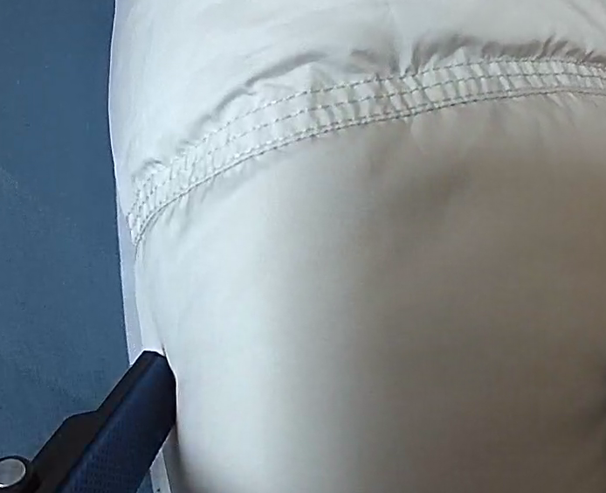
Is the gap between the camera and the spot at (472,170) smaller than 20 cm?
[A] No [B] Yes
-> B
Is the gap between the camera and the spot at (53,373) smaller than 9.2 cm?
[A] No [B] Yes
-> A
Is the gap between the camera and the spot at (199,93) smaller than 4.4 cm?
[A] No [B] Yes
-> A
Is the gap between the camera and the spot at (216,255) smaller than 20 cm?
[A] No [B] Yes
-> B
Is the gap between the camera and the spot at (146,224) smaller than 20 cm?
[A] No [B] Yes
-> B
